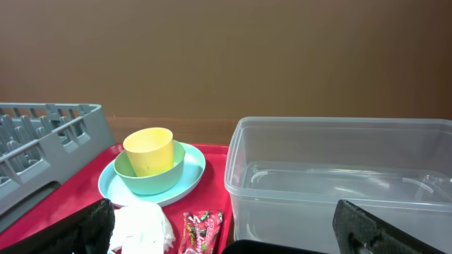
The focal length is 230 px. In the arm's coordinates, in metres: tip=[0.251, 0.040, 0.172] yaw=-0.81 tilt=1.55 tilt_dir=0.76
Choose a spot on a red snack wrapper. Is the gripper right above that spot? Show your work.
Red snack wrapper: at (203, 221)
Where the gripper would land: below the picture
Gap right in the picture ≈ -0.038 m
Gap up in the picture ≈ 0.151 m
Picture right, in the arm's axes = (cos(yaw), sin(yaw)) = (cos(-0.81), sin(-0.81)) = (0.689, -0.724)
Picture up, in the arm's axes = (-sin(yaw), cos(yaw)) = (0.724, 0.689)
Move = gap right × picture right + gap up × picture up = -0.038 × (0.689, -0.724) + 0.151 × (0.724, 0.689) = (0.083, 0.132) m
Goal = tip + move = (0.251, 0.040) + (0.083, 0.132) = (0.334, 0.172) m
Distance to move = √(0.083² + 0.132²) = 0.156 m
Lined up (within 0.02 m)? 0.156 ≥ 0.02, so no
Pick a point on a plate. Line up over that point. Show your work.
Plate: at (115, 191)
Where the gripper would land: below the picture
Gap right in the picture ≈ -0.191 m
Gap up in the picture ≈ 0.222 m
Picture right, in the arm's axes = (cos(yaw), sin(yaw)) = (cos(-0.81), sin(-0.81)) = (0.689, -0.724)
Picture up, in the arm's axes = (-sin(yaw), cos(yaw)) = (0.724, 0.689)
Move = gap right × picture right + gap up × picture up = -0.191 × (0.689, -0.724) + 0.222 × (0.724, 0.689) = (0.029, 0.291) m
Goal = tip + move = (0.251, 0.040) + (0.029, 0.291) = (0.280, 0.331) m
Distance to move = √(0.029² + 0.291²) = 0.292 m
Lined up already (within 0.02 m)? 0.292 ≥ 0.02, so no
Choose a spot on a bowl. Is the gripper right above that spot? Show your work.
Bowl: at (152, 184)
Where the gripper would land: below the picture
Gap right in the picture ≈ -0.115 m
Gap up in the picture ≈ 0.198 m
Picture right, in the arm's axes = (cos(yaw), sin(yaw)) = (cos(-0.81), sin(-0.81)) = (0.689, -0.724)
Picture up, in the arm's axes = (-sin(yaw), cos(yaw)) = (0.724, 0.689)
Move = gap right × picture right + gap up × picture up = -0.115 × (0.689, -0.724) + 0.198 × (0.724, 0.689) = (0.064, 0.220) m
Goal = tip + move = (0.251, 0.040) + (0.064, 0.220) = (0.315, 0.260) m
Distance to move = √(0.064² + 0.220²) = 0.229 m
Lined up (within 0.02 m)? 0.229 ≥ 0.02, so no
